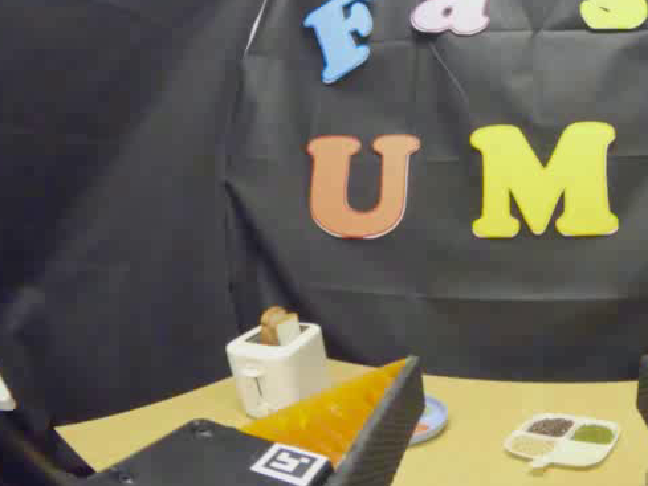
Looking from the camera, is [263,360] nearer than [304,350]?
Yes

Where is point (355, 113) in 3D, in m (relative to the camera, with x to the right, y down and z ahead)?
(0.073, -0.400, 1.133)

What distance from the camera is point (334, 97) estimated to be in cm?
116.6

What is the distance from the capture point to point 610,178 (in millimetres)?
809

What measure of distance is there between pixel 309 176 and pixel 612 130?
825 mm

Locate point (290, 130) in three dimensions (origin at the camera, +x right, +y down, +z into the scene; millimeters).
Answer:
(-113, -356, 1216)

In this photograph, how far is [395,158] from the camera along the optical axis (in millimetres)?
1075

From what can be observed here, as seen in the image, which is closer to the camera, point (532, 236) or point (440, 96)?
point (532, 236)

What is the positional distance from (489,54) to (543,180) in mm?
414

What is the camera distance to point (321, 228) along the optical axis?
3.847ft

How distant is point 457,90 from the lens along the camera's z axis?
0.989 metres

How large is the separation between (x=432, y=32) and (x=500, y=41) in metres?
0.198

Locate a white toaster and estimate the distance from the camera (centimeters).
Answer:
(277, 364), 65.4 centimeters

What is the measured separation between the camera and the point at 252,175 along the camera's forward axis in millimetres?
1228

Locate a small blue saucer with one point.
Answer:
[431, 417]

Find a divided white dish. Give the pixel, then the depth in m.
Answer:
[562, 440], 0.520 m

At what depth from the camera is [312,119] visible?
1.200 m

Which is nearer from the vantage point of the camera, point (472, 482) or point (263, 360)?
point (472, 482)

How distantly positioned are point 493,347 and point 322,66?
1010 millimetres

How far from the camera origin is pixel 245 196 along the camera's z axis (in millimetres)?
1230
